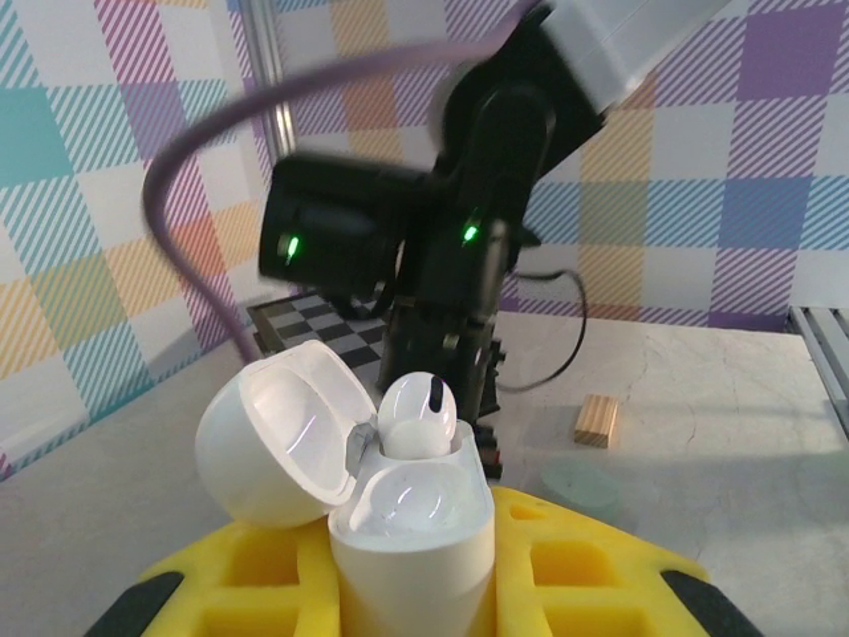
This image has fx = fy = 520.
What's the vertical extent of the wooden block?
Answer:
It's 1.6 cm tall.
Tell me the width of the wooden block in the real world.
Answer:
Close to 3.0 cm.
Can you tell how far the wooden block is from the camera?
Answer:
It's 46.1 cm away.
